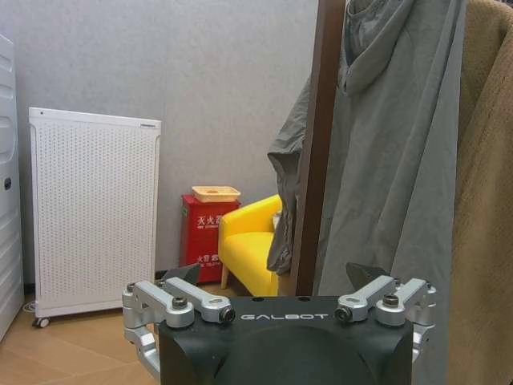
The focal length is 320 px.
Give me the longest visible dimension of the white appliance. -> I'd say 1.0m.
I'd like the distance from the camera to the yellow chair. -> It's about 1.8m away.
